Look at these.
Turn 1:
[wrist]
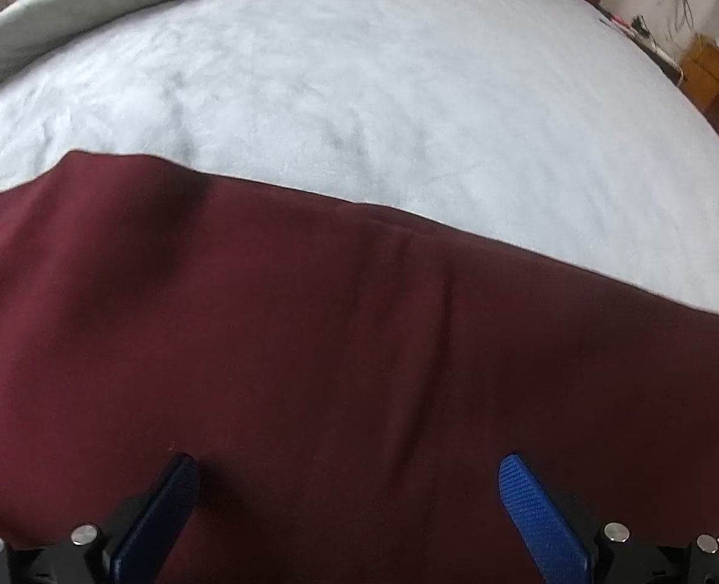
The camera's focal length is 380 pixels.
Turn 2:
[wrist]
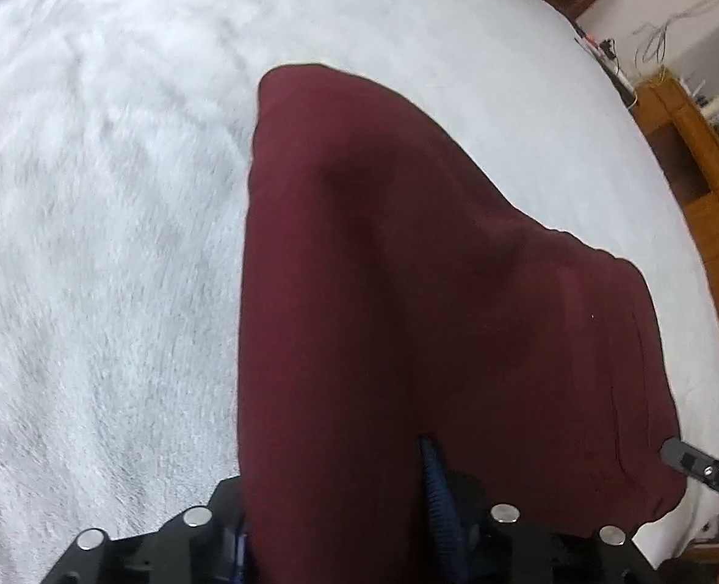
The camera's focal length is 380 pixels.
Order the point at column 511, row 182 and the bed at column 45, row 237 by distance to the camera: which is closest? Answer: the bed at column 45, row 237
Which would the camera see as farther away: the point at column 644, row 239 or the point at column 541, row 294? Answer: the point at column 644, row 239
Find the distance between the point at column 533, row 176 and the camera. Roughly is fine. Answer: about 321 mm
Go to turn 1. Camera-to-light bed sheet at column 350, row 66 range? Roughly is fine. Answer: about 282 mm
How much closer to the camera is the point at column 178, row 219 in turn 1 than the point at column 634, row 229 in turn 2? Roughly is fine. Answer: 266 mm
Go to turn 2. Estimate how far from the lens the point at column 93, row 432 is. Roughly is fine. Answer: about 107 mm
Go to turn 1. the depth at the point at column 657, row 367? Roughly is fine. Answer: about 161 mm
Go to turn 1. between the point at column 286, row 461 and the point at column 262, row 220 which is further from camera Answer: the point at column 262, row 220
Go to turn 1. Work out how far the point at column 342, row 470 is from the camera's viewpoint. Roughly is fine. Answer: about 115 mm
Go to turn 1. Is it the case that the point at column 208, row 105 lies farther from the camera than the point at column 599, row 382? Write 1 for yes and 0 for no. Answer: 1
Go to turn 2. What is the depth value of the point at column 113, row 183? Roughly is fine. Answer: about 150 mm
